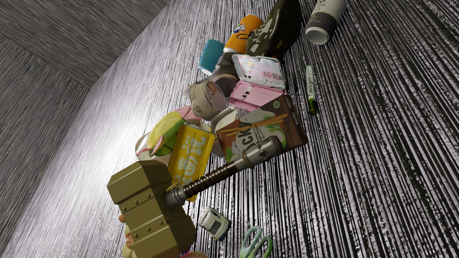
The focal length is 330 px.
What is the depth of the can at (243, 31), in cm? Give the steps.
Edges: (255, 15), (233, 52)
Physical size ~ 13.4 cm
Apparent size = sqrt((255 - 233)**2 + (52 - 15)**2) = 43 px
Distance = focal length * physical size / apparent size = 330 * 13.4 / 43 = 102.8 cm
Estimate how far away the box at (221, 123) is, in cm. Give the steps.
Edges: (235, 106), (212, 151)
Physical size ~ 12.6 cm
Apparent size = sqrt((235 - 212)**2 + (151 - 106)**2) = 51 px
Distance = focal length * physical size / apparent size = 330 * 12.6 / 51 = 81.5 cm
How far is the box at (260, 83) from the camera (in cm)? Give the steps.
Edges: (231, 93), (286, 93)
Physical size ~ 13.3 cm
Apparent size = 286 - 231 = 55 px
Distance = focal length * physical size / apparent size = 330 * 13.3 / 55 = 79.8 cm
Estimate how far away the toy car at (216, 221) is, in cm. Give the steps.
Edges: (200, 213), (227, 232)
Physical size ~ 7.0 cm
Apparent size = sqrt((227 - 200)**2 + (232 - 213)**2) = 33 px
Distance = focal length * physical size / apparent size = 330 * 7.0 / 33 = 70.0 cm
